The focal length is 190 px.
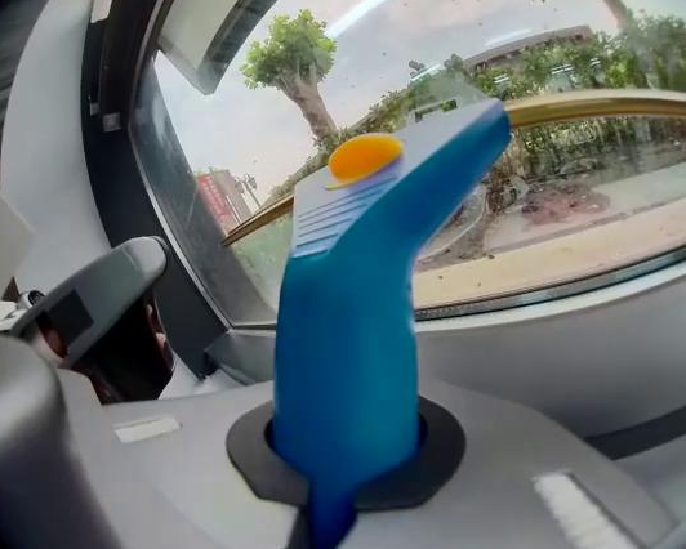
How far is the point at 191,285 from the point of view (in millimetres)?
376

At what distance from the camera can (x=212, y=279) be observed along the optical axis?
1.341 ft

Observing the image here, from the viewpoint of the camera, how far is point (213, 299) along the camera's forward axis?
0.407m

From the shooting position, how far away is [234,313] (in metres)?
0.436

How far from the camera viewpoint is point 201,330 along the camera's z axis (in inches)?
15.01

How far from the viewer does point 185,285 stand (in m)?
0.366

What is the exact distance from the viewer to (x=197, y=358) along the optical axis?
36.7 cm

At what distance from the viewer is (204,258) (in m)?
0.397

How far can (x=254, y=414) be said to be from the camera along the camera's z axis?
0.064 m
